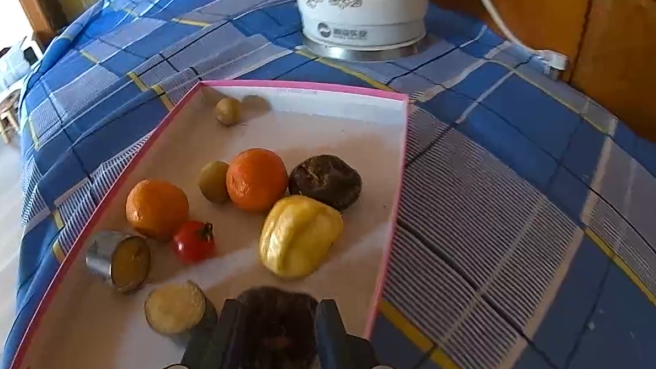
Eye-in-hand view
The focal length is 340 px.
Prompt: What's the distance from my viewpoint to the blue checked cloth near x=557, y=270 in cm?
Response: 16.7

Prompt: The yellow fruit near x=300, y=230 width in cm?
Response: 3.7

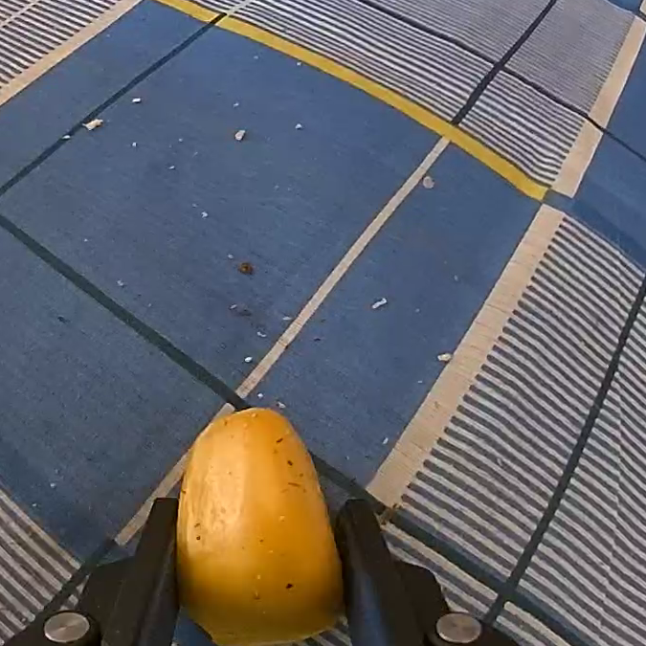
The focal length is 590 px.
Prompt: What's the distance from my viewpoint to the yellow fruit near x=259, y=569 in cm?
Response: 9.7

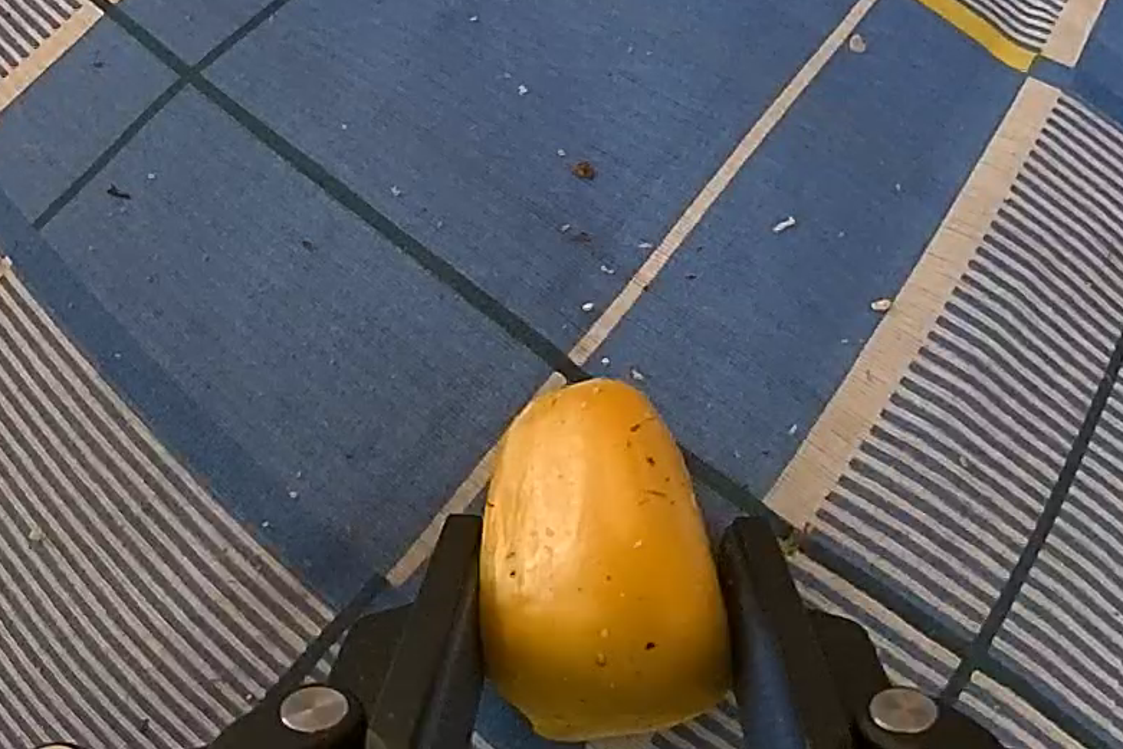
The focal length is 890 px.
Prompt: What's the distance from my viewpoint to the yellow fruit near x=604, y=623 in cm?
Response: 9.7

